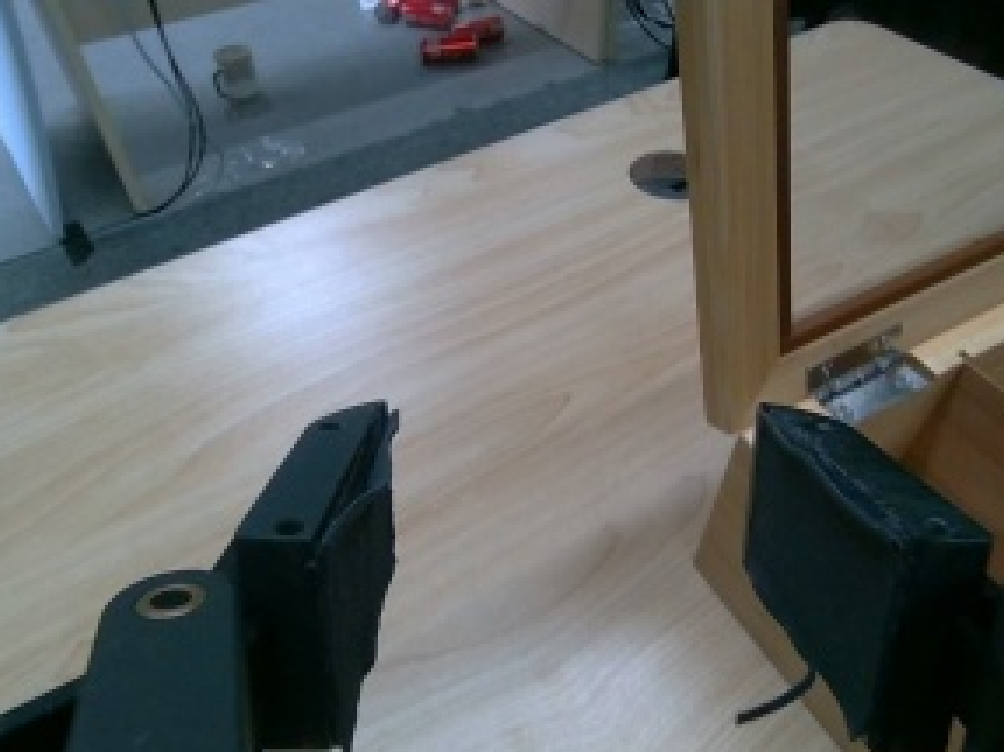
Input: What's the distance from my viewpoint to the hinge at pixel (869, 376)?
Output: 226 mm
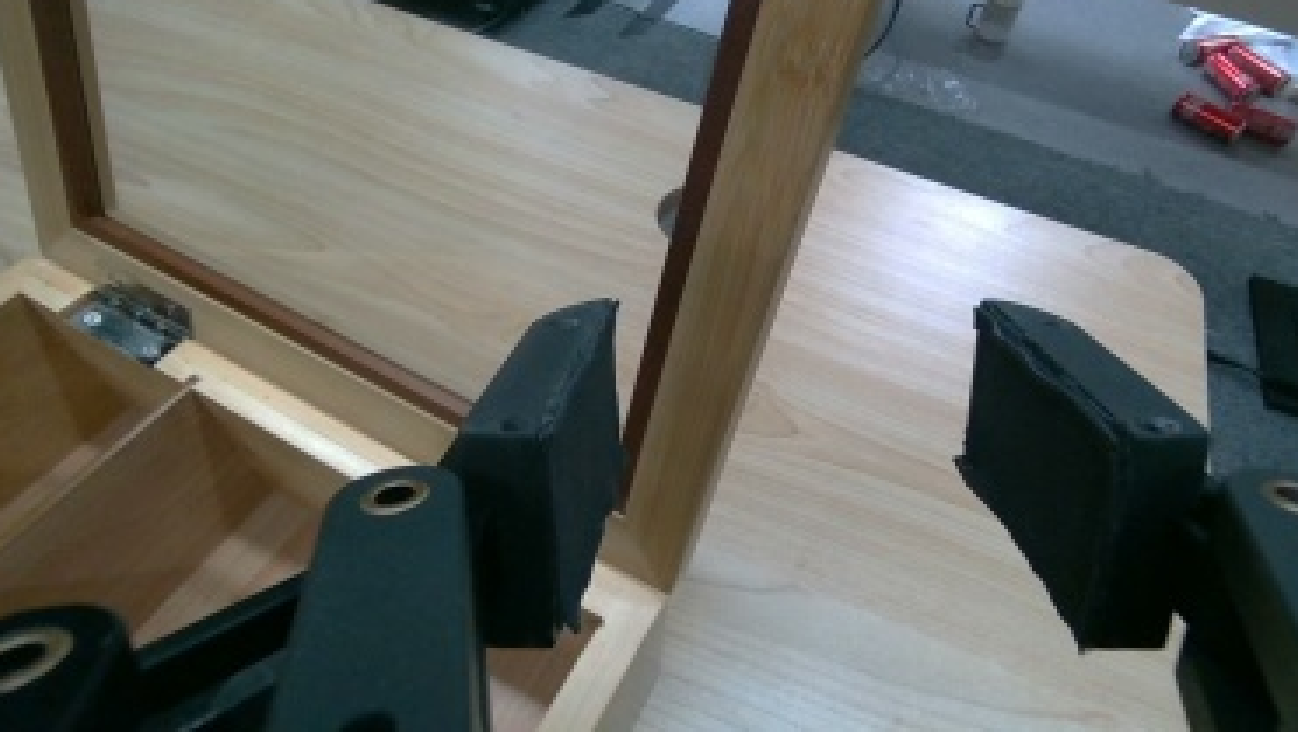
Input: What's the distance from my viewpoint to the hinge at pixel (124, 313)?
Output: 229 mm
